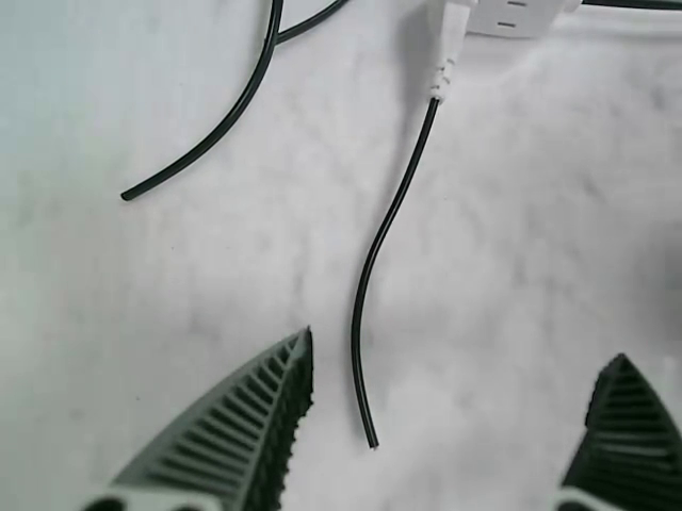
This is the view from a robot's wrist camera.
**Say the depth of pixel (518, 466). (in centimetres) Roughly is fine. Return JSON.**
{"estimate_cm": 16}

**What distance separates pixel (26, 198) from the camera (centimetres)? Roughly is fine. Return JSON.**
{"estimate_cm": 19}

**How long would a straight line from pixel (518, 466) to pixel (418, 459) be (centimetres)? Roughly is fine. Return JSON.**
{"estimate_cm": 3}

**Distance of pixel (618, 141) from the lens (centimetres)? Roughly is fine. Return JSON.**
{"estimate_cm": 18}

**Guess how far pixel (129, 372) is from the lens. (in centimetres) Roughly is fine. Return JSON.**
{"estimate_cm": 17}

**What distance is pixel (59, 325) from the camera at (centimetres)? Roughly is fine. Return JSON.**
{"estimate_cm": 18}

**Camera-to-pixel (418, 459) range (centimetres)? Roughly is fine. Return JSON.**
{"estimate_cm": 16}

